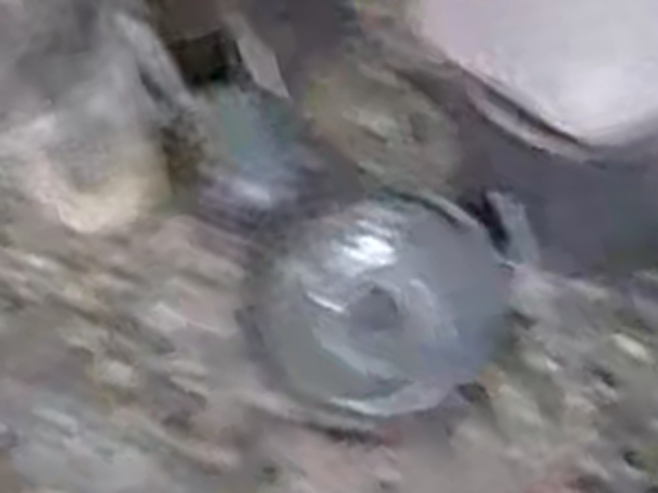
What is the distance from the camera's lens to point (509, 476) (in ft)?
2.191

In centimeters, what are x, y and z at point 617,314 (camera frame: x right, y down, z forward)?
(11.9, 2.8, 68.3)

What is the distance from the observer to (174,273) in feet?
2.341

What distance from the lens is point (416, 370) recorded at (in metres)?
0.675

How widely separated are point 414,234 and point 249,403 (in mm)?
96

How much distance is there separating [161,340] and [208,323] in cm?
2.1

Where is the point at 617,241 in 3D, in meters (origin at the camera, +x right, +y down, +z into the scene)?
(0.120, -0.003, 0.690)

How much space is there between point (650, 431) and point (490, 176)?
0.126 m

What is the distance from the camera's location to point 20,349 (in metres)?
0.709

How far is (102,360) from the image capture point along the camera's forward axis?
70.0 cm

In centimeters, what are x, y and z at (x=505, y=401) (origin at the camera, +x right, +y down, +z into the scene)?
(7.1, 6.3, 67.5)

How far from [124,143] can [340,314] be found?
115 mm

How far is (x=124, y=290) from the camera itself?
0.712m

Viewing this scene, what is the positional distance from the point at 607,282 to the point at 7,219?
10.03 inches

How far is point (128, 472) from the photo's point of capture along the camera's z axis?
692 mm

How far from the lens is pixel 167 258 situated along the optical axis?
71.7cm

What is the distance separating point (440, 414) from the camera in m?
0.673

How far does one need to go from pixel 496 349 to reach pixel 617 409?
0.056m
